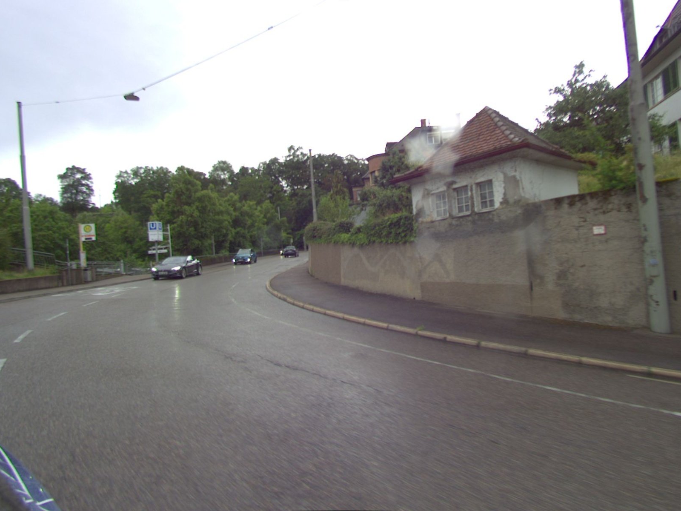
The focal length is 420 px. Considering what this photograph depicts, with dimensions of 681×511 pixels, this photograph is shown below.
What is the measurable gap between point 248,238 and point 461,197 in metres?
54.3

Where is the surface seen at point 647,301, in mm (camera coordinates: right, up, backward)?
(6501, -944, -8906)

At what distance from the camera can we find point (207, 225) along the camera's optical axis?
44.6m

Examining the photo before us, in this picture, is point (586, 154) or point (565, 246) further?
point (586, 154)

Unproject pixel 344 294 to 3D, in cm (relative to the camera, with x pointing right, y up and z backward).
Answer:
(15, -137, -1510)

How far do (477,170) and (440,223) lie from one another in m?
1.80

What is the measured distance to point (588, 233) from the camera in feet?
31.7

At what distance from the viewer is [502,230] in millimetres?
10920

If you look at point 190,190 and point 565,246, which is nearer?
point 565,246

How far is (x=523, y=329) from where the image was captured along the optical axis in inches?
357

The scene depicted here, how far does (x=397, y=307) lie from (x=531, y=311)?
358cm

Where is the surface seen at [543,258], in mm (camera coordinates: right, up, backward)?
(5005, -68, -10367)

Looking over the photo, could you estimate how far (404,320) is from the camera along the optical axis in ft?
33.7

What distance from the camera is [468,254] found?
11743mm

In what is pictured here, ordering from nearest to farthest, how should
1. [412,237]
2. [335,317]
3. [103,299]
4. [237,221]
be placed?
[335,317] < [412,237] < [103,299] < [237,221]

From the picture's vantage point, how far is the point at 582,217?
974 centimetres

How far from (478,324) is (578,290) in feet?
8.25

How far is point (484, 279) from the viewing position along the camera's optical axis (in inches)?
449

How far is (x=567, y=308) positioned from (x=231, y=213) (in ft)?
166

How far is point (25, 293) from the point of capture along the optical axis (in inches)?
778

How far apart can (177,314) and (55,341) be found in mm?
4135

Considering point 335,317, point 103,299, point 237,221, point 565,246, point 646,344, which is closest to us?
point 646,344

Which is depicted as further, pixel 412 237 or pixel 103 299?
pixel 103 299
